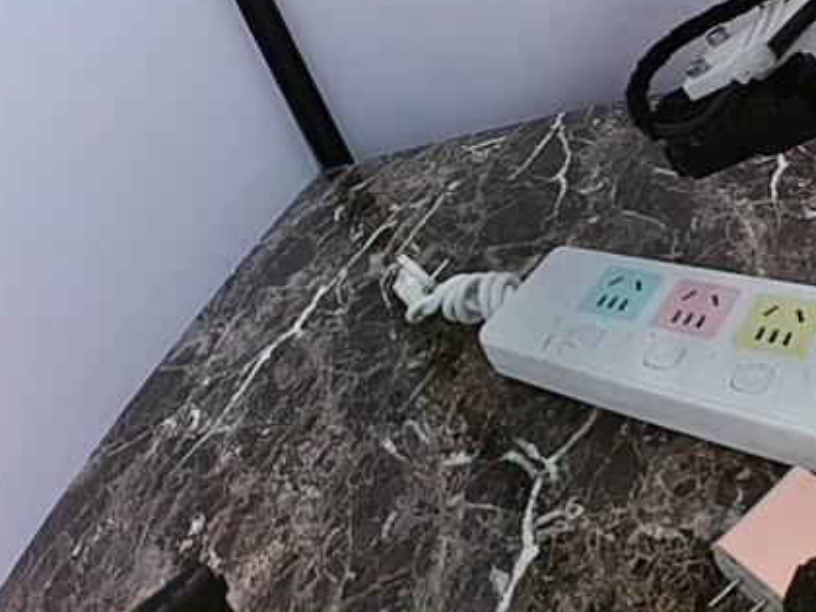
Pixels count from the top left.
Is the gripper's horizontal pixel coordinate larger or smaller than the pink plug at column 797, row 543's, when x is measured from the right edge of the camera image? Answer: Larger
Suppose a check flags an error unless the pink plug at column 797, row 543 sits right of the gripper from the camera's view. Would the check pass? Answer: Yes
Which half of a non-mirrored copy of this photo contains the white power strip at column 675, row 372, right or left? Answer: Right
